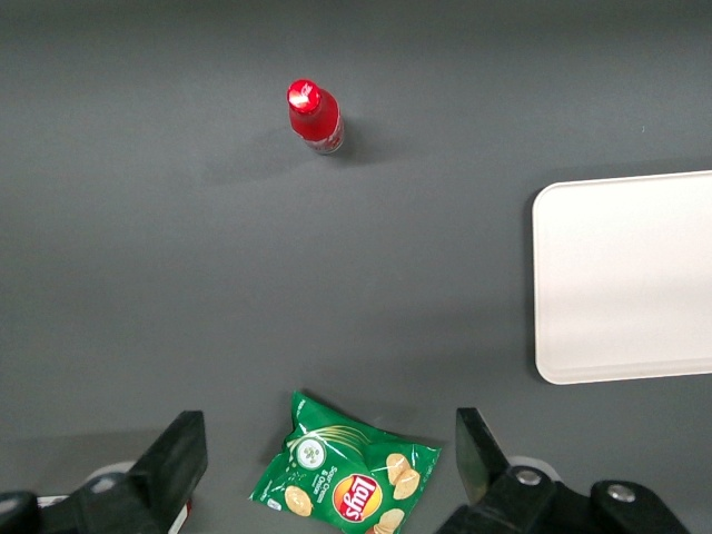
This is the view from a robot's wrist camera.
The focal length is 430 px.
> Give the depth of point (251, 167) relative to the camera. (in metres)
~0.548 m
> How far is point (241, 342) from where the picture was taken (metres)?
~0.579 m
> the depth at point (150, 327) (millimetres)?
~576 mm
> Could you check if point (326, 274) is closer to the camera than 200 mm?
no
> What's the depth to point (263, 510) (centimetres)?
~62.0 cm
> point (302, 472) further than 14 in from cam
yes
